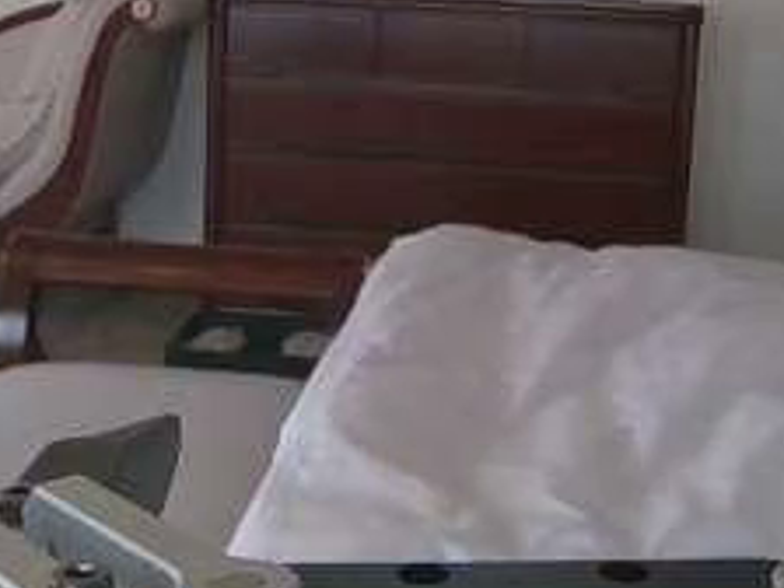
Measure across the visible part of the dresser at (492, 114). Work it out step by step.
True size ≈ 111.9 cm
Opposite edges: (213, 108), (692, 119)
Size in the image = sqrt((692 - 213)^2 + (119 - 108)^2) = 479 px
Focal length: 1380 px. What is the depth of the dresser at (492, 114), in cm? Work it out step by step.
Distance from the camera = focal length * true size / size in the image = 1380 * 111.9 / 479 = 322.4 cm
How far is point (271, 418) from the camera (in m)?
1.583
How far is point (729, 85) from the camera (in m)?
3.671
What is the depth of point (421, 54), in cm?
321.5
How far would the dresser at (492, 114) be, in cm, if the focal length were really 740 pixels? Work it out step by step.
Distance from the camera = focal length * true size / size in the image = 740 * 111.9 / 479 = 172.9 cm
